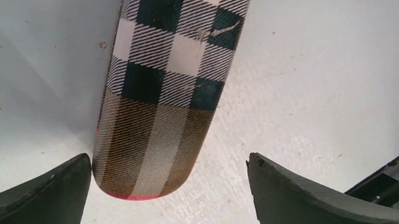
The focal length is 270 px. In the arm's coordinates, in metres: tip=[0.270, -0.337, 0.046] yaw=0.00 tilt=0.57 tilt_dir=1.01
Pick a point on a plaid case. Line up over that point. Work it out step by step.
Plaid case: at (168, 101)
Going straight down, the gripper lands at: (169, 159)
Offset right in the image ≈ -0.001 m
Offset up in the image ≈ 0.035 m
Image right, in the arm's axes = (cos(yaw), sin(yaw)) = (cos(0.00), sin(0.00)) = (1.000, 0.000)
Image up, in the arm's axes = (-sin(yaw), cos(yaw)) = (0.000, 1.000)
Move = offset right × image right + offset up × image up = -0.001 × (1.000, 0.000) + 0.035 × (0.000, 1.000) = (-0.001, 0.035) m
Target = tip + move = (0.270, -0.337) + (-0.001, 0.035) = (0.269, -0.302) m
Length of the move = √((-0.001)² + 0.035²) = 0.035 m
Lined up to begin with (within 0.02 m)? 0.035 ≥ 0.02, so no
